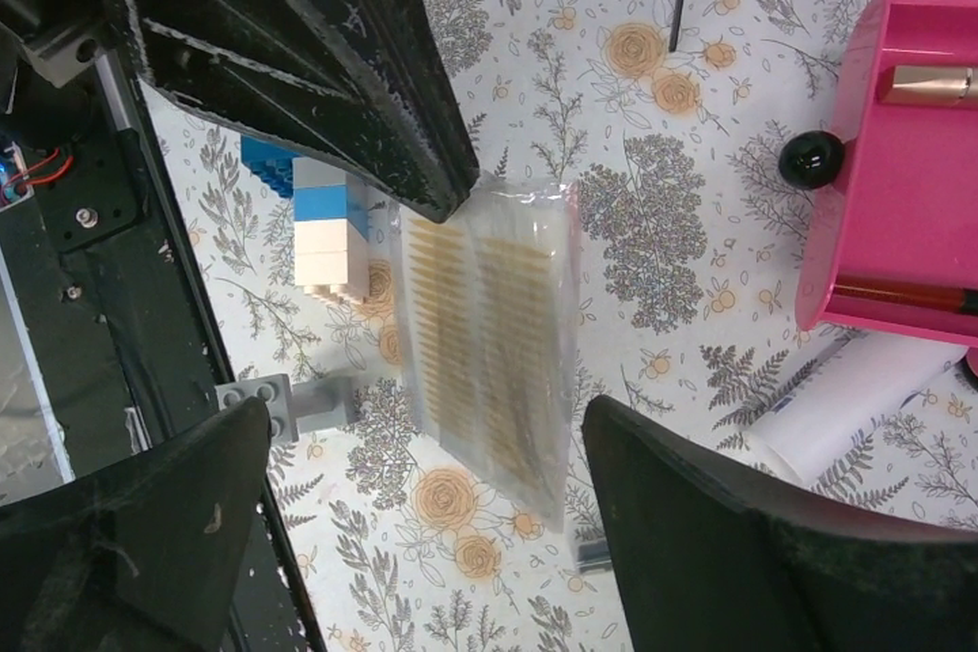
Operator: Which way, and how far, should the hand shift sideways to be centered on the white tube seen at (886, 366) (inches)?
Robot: 10.1 inches to the right, roughly.
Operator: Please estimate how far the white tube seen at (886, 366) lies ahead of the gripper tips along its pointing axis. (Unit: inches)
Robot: Close to 4.5 inches.
